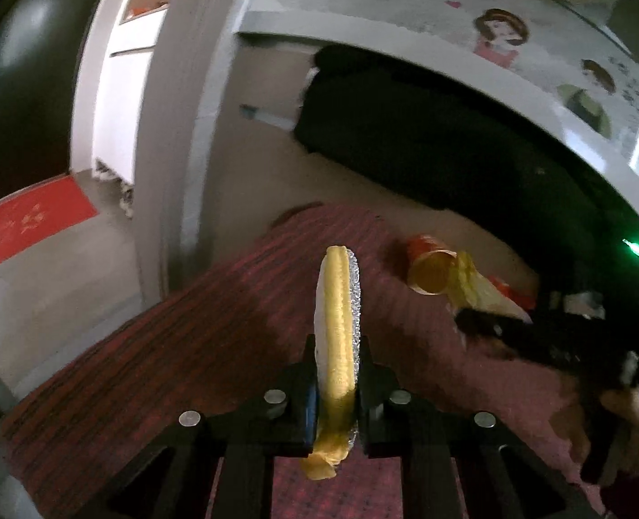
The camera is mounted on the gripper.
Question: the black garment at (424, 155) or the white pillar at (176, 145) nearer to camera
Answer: The black garment.

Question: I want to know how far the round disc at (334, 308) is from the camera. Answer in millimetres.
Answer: Roughly 87 millimetres.

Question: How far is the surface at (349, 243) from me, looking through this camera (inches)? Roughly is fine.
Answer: Roughly 15 inches.

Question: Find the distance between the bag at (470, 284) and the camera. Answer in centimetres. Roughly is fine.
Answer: Roughly 19 centimetres.

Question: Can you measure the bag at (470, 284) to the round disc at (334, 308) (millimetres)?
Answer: Roughly 156 millimetres.

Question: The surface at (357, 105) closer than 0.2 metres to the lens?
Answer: No.

